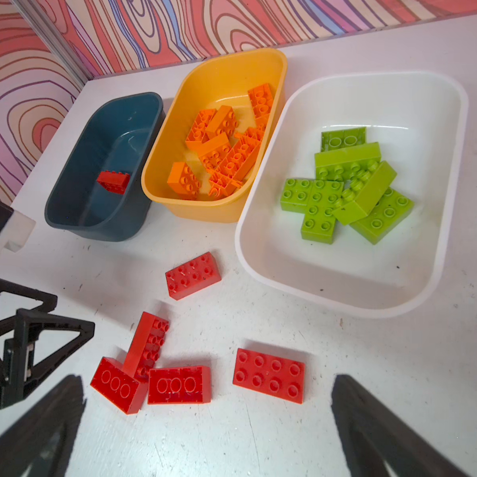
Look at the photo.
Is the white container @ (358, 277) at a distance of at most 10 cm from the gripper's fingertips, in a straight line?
no

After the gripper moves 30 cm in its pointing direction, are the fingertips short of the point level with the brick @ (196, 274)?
no

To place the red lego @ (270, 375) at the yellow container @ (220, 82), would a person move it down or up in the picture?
up

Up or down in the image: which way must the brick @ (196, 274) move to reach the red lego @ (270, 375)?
down

